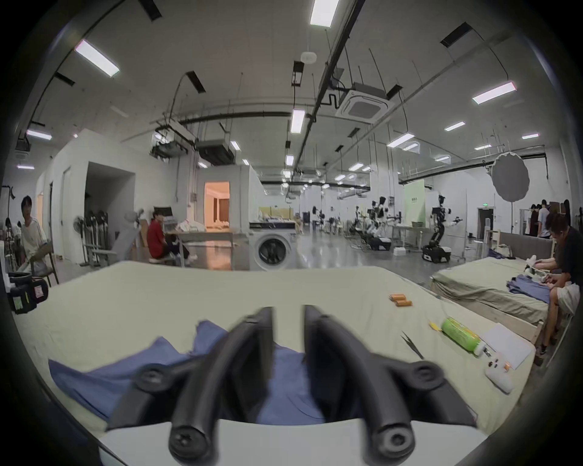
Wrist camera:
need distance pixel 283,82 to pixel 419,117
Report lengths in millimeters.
5491 mm
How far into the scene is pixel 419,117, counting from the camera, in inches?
182.9 in
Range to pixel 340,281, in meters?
0.873 m
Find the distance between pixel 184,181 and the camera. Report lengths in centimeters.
579.0 cm
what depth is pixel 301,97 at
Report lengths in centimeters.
485.5 cm
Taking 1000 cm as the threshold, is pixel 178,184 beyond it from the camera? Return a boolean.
false
